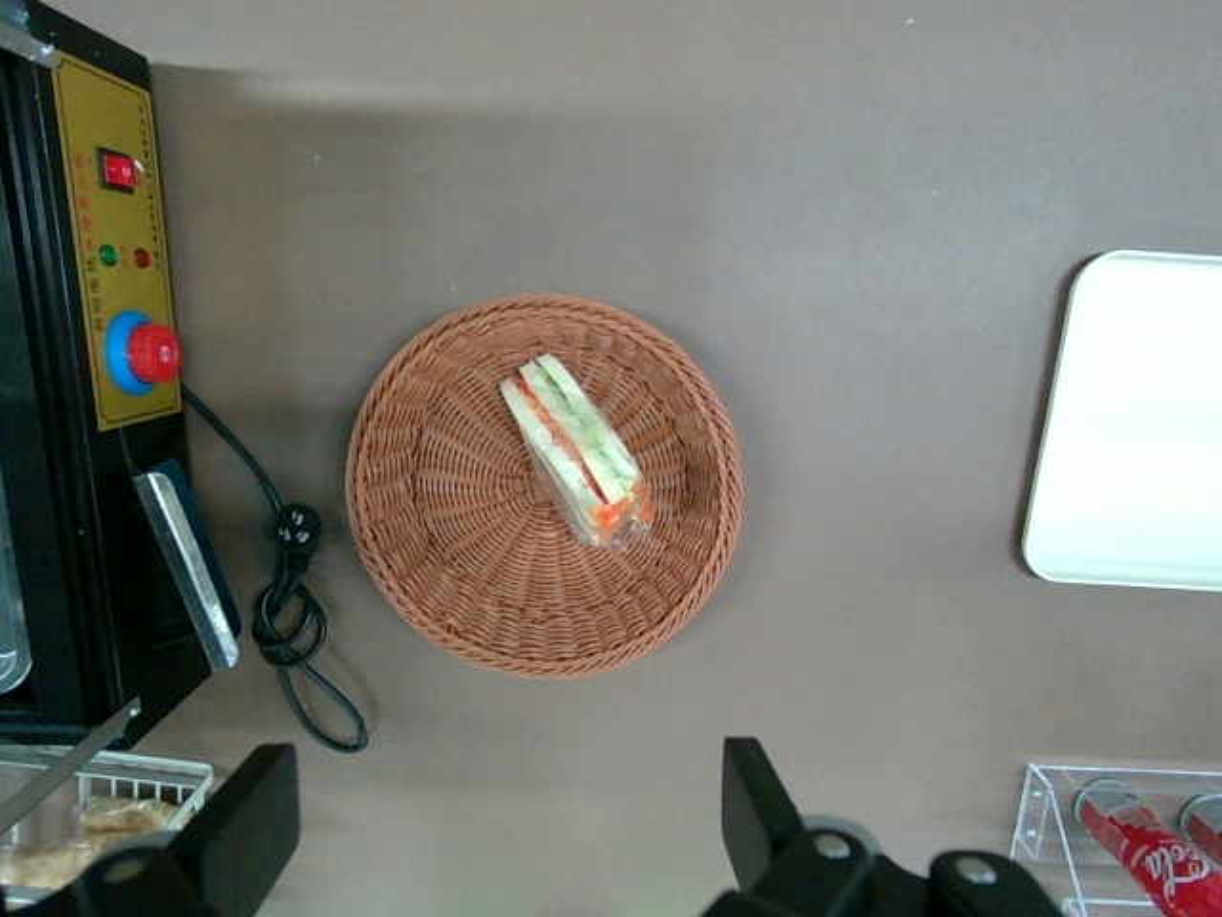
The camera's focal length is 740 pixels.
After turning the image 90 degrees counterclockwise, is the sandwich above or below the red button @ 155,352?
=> above
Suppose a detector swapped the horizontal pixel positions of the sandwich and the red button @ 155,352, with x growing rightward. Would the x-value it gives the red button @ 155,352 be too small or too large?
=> too large
